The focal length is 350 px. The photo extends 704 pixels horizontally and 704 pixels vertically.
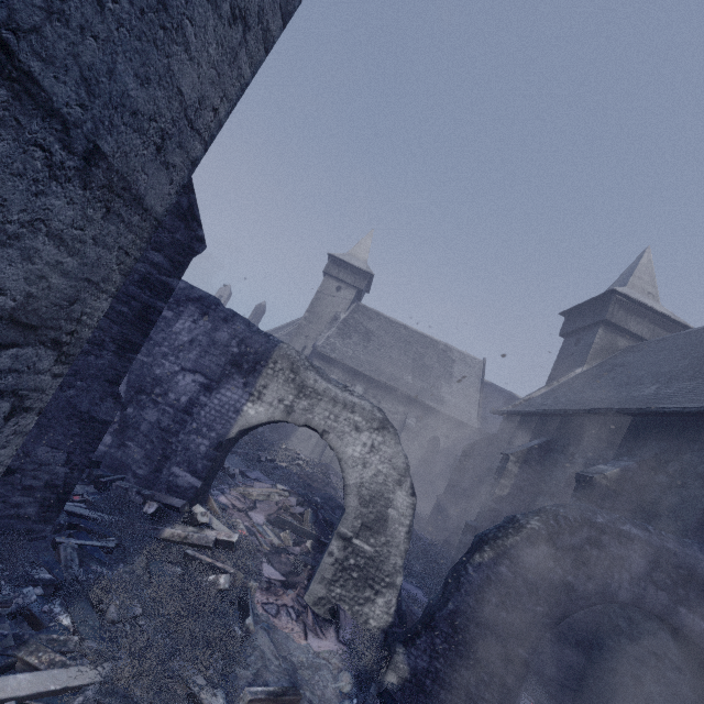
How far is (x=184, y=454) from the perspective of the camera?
7.38m

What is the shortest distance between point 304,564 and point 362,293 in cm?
2532

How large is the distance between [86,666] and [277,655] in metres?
2.72

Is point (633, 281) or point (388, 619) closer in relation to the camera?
point (388, 619)

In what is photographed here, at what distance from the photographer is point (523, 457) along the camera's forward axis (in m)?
12.9

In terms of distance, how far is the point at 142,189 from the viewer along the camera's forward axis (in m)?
2.20

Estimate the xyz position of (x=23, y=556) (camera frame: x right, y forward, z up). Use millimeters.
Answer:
(-4340, 4652, -2697)

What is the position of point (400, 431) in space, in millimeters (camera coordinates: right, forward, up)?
(3483, 25047, -5675)

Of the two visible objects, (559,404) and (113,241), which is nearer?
(113,241)

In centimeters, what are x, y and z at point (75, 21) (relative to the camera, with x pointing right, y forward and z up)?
(-117, 148, 139)

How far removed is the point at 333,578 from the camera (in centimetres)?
667

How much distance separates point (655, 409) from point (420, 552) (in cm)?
865

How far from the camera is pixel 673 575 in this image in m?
5.48

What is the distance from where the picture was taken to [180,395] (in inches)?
301

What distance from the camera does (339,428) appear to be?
24.0 ft

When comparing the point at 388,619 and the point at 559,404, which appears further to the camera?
the point at 559,404

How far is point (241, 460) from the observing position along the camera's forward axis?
1449cm

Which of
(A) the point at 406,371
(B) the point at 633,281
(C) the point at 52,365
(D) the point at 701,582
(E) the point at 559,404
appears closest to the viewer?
(C) the point at 52,365

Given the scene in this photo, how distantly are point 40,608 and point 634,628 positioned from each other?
10.3 metres

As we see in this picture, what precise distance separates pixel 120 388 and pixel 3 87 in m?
7.57

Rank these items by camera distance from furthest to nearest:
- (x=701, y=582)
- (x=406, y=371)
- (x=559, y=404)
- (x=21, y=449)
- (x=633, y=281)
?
(x=406, y=371) → (x=633, y=281) → (x=559, y=404) → (x=701, y=582) → (x=21, y=449)

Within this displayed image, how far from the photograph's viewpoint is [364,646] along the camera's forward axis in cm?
607

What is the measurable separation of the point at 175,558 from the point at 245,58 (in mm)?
6942
